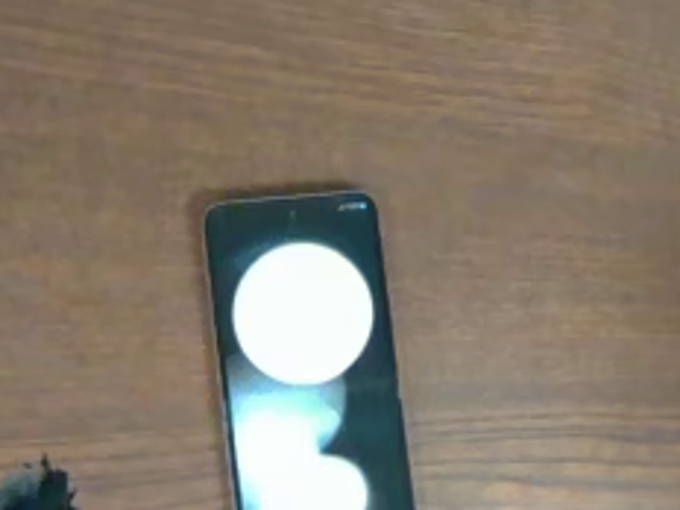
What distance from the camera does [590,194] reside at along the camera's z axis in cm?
44.7

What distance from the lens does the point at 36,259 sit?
0.386 metres

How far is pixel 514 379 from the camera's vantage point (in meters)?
0.426

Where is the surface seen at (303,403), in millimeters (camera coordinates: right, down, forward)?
(-13, 59, 397)

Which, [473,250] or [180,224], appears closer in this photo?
[180,224]

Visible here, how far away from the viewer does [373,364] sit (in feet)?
1.329

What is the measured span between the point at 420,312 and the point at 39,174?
0.161m

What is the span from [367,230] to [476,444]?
0.105 metres

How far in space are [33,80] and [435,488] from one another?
0.754ft

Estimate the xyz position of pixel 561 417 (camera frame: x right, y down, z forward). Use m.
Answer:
(0.101, 0.075, 0.430)

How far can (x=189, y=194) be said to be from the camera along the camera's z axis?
0.401 meters

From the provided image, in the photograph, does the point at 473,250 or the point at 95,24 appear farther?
the point at 473,250

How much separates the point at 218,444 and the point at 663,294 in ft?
0.716

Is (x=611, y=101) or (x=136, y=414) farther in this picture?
(x=611, y=101)

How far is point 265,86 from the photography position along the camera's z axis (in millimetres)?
414

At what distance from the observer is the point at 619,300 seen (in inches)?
17.47

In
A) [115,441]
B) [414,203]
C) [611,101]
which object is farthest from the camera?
[611,101]

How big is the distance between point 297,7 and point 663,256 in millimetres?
211

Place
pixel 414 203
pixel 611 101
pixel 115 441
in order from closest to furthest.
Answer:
1. pixel 115 441
2. pixel 414 203
3. pixel 611 101

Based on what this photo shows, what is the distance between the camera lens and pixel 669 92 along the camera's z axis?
466 millimetres

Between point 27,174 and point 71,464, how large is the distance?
4.32 inches

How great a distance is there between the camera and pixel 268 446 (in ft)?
1.287

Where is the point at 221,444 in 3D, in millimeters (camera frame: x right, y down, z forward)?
(-44, 73, 394)
